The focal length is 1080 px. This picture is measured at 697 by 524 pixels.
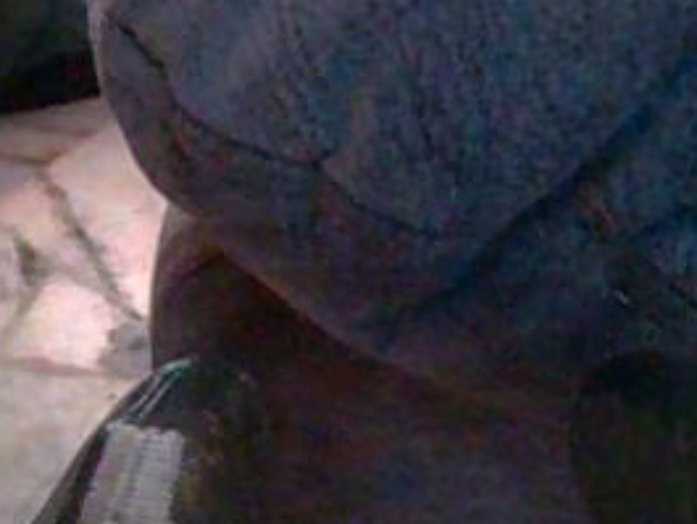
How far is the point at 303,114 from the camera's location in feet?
0.356

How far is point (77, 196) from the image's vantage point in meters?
0.868

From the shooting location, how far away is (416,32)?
10.3cm

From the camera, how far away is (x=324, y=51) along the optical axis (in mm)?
106

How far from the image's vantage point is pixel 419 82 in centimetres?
10.3

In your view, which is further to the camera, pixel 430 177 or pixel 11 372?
pixel 11 372

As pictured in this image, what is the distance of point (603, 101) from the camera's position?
0.099 meters

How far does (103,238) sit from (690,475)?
798 millimetres

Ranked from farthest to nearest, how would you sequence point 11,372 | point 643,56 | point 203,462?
point 11,372
point 643,56
point 203,462

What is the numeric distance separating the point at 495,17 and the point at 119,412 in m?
0.050

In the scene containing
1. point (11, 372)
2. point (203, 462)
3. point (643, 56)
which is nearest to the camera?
point (203, 462)

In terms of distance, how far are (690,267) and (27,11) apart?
2.740ft

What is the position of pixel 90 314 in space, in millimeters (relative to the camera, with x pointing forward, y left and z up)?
(799, 193, -40)

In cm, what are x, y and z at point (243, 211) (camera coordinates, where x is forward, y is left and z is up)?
(12.3, 1.2, 0.6)

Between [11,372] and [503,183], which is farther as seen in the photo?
[11,372]

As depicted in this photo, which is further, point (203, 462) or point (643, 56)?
point (643, 56)

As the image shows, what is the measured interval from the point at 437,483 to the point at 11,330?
63.2cm

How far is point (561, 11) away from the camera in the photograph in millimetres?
99

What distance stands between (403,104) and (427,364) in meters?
0.035

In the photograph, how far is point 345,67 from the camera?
10.6 cm

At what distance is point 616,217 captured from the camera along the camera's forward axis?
10.2cm

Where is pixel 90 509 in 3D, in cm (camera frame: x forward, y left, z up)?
(6.9, 1.7, -1.6)

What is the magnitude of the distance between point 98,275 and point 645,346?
0.747m
